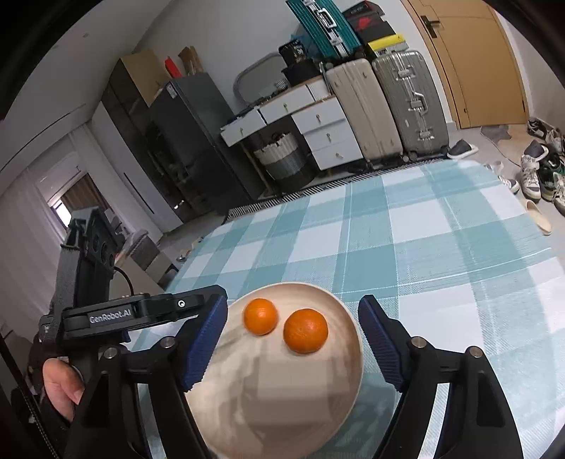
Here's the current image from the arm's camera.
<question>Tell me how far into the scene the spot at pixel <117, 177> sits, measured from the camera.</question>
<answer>2621 millimetres</answer>
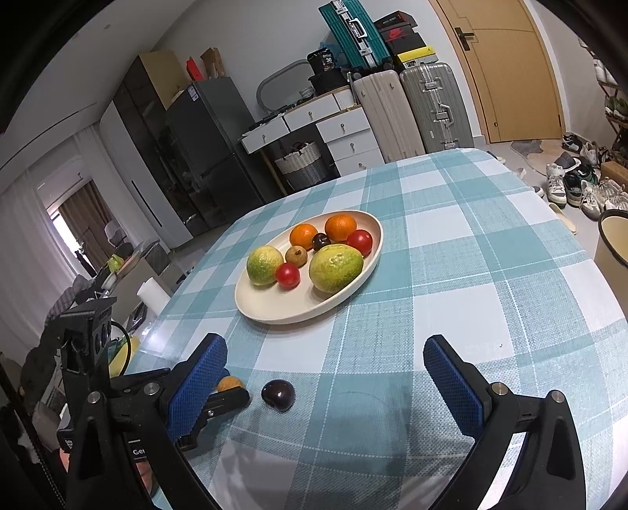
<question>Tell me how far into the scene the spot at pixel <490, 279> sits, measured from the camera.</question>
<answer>184 millimetres</answer>
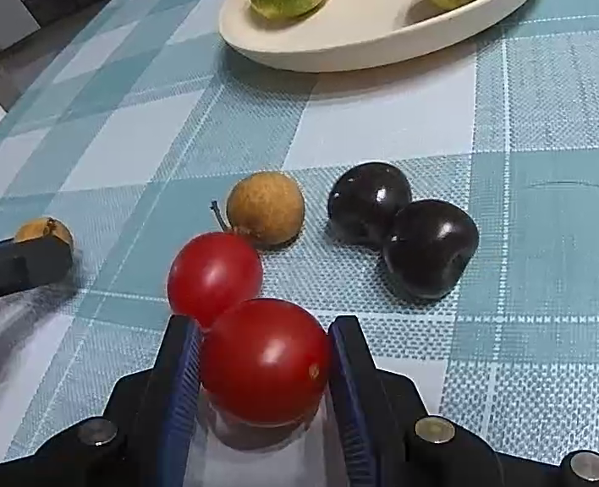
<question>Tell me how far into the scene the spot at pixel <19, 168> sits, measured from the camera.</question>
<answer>333 millimetres</answer>
